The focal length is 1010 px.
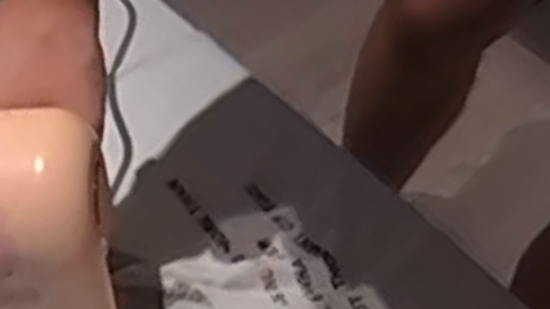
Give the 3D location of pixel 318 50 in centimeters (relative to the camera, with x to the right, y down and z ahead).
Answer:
(6.5, -15.3, 149.2)

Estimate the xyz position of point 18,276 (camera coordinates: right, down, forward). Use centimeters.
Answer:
(-10.8, 5.1, 42.0)

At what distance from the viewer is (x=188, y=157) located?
0.732m

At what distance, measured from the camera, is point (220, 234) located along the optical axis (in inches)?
27.69

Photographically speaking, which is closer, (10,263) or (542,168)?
(10,263)

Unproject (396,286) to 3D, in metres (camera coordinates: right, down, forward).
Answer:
(0.085, 0.093, 0.711)

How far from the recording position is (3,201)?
40.7cm

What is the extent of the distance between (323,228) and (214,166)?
0.300 ft

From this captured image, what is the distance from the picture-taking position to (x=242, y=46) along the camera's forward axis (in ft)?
4.887

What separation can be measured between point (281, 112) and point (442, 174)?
670 mm

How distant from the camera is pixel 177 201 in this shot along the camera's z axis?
2.341 feet

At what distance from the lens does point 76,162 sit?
0.433m

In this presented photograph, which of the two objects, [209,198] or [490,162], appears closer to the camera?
[209,198]

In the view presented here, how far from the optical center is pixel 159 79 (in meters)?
0.789

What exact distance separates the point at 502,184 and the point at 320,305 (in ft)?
2.565

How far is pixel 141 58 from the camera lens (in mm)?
799

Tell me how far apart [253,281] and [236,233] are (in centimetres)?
4.7

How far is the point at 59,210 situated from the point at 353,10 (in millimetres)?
1118

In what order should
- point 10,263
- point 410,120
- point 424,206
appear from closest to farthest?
point 10,263 < point 410,120 < point 424,206

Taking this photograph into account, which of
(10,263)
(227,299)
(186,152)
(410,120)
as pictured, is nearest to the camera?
(10,263)

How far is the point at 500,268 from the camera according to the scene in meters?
1.332

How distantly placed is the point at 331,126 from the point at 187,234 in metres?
0.787

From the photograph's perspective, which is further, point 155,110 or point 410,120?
point 410,120
